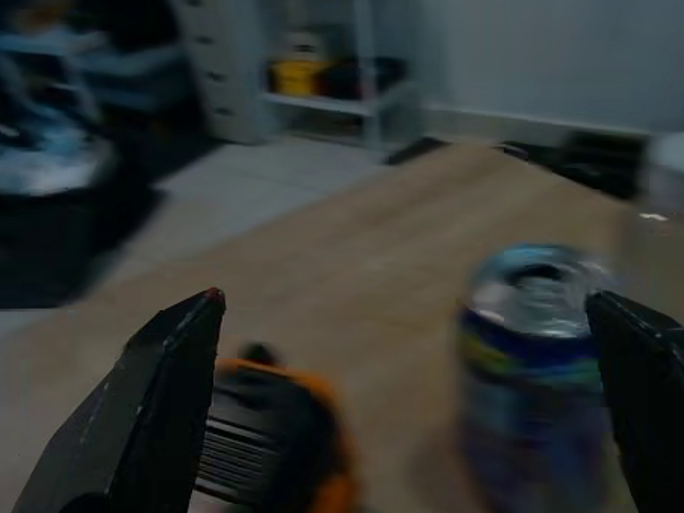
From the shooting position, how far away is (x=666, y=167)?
0.735 ft

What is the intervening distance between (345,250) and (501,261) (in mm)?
209

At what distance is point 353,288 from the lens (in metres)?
0.378

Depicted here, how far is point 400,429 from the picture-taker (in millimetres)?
280

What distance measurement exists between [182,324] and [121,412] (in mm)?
19

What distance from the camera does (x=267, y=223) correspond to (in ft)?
1.510

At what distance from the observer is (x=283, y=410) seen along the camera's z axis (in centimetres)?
20.0

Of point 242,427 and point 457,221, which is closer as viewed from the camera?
point 242,427

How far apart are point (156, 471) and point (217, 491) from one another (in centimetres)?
11.5

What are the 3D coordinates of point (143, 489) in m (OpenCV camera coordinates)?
(-0.023, 0.027, 0.070)

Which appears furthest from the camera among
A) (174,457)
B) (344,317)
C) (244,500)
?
(344,317)

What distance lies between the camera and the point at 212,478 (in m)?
0.183

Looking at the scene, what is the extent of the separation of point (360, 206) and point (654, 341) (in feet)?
1.256

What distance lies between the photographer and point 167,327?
0.087m

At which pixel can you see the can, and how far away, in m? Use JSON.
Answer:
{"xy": [528, 382], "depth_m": 0.187}

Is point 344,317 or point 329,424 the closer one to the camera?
point 329,424

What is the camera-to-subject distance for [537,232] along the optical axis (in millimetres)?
398

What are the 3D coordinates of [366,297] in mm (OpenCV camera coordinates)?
(15, 24, 368)
